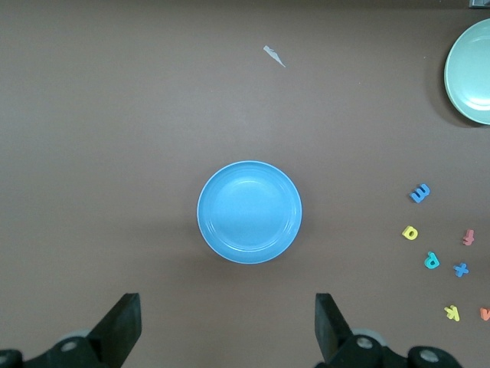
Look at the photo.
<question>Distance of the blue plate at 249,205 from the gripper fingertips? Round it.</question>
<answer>42 cm.</answer>
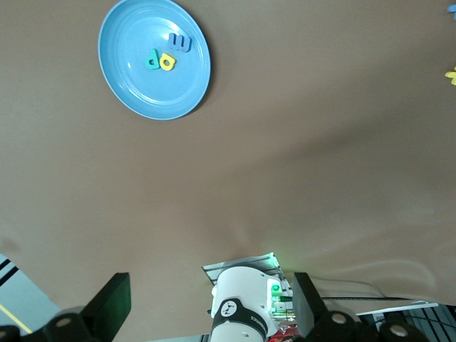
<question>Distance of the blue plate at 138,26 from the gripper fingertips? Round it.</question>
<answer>45 cm.</answer>
